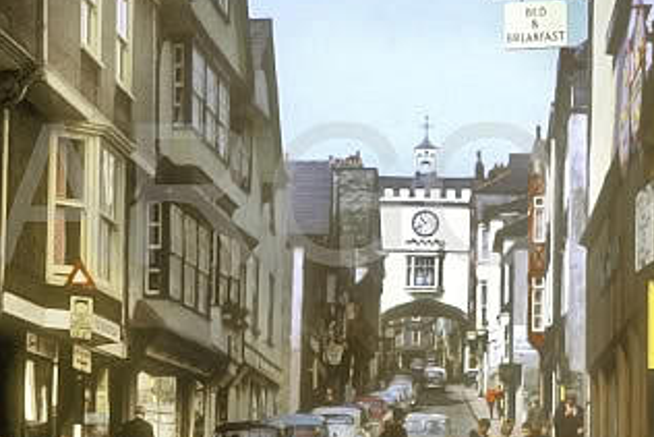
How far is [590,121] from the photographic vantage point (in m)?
18.9

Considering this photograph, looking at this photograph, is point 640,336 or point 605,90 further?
point 605,90

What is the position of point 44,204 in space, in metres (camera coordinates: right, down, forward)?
(-4.20, -0.21, 33.70)

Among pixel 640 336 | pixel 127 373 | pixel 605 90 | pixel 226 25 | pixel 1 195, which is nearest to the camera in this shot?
pixel 640 336

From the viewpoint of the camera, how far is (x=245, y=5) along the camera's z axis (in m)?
52.6

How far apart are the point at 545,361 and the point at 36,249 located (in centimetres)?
4392

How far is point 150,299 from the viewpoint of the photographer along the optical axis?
138 feet

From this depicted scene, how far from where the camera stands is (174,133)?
43.9 meters

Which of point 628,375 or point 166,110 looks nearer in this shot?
point 628,375

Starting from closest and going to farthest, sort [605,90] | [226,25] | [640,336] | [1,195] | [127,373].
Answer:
[640,336]
[605,90]
[1,195]
[127,373]
[226,25]

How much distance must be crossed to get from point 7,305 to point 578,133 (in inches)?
1000

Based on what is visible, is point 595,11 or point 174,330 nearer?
point 595,11

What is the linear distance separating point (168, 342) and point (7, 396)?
39.3ft

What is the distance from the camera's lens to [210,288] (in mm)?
49692

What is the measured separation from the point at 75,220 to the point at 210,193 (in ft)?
40.3

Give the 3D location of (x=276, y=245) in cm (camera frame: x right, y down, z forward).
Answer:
(-150, 80, 6743)

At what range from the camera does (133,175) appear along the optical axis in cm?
3996

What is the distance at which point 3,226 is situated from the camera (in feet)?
102

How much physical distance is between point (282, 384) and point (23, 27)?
134 ft

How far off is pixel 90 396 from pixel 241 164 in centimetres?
1669

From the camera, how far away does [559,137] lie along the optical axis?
63.6m

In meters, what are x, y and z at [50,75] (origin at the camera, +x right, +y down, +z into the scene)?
(-3.94, -2.03, 32.31)

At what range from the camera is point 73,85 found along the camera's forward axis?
3422 cm
